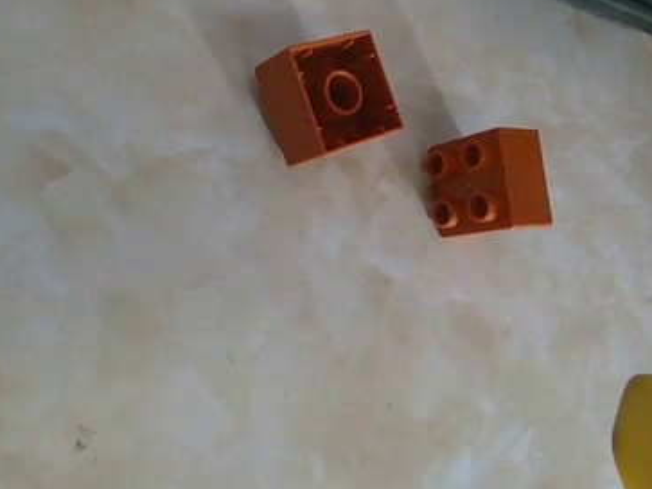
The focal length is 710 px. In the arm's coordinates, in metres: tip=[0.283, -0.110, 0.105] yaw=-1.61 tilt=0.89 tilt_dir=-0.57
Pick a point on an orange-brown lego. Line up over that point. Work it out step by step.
Orange-brown lego: at (327, 97)
Spot straight below the gripper: (62, 382)
Offset right in the image ≈ 0.062 m
Offset up in the image ≈ 0.075 m
Image right, in the arm's axes = (cos(yaw), sin(yaw)) = (cos(-1.61), sin(-1.61)) = (-0.039, -0.999)
Image up, in the arm's axes = (-sin(yaw), cos(yaw)) = (0.999, -0.039)
Move = offset right * image right + offset up * image up = 0.062 * (-0.039, -0.999) + 0.075 * (0.999, -0.039) = (0.073, -0.065) m
Target = tip + move = (0.283, -0.110) + (0.073, -0.065) = (0.356, -0.175) m
Distance to move = sqrt(0.073^2 + (-0.065)^2) = 0.098 m
Lined up already (within 0.02 m)? 0.098 >= 0.02, so no
